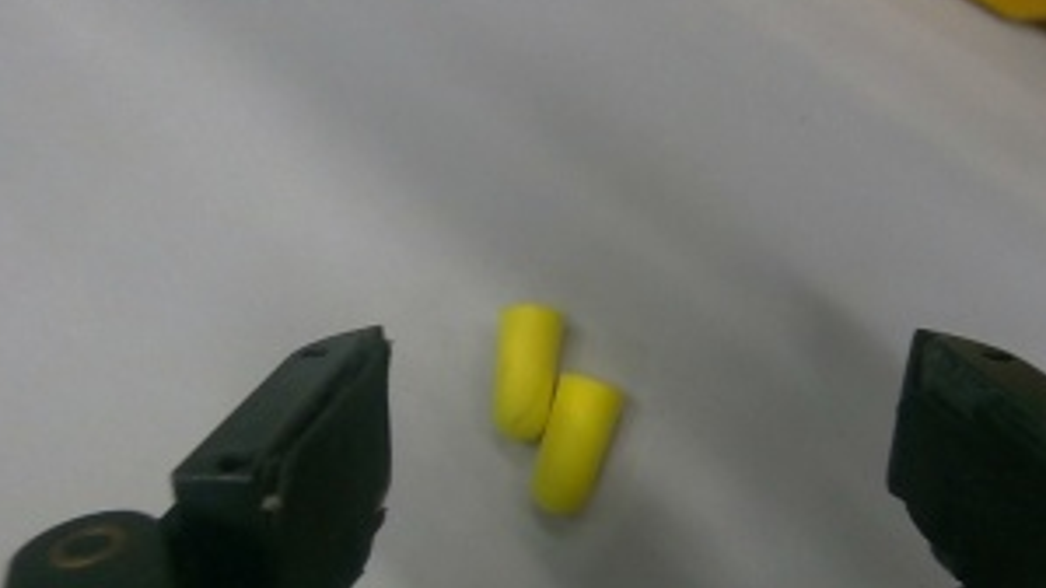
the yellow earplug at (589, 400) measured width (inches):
0.4
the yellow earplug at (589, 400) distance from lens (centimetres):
13.6
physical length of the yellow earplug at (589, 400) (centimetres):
2.4
